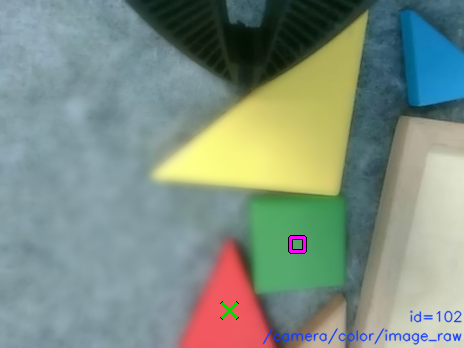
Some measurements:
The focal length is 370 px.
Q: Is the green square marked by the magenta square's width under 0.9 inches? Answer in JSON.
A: {"answer": false}
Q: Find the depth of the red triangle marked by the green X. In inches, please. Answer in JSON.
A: {"answer_in": 5.6}
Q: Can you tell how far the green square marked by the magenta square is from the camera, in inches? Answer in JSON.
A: {"answer_in": 5.5}
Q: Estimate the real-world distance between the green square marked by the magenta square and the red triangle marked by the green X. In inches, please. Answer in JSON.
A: {"answer_in": 1.4}
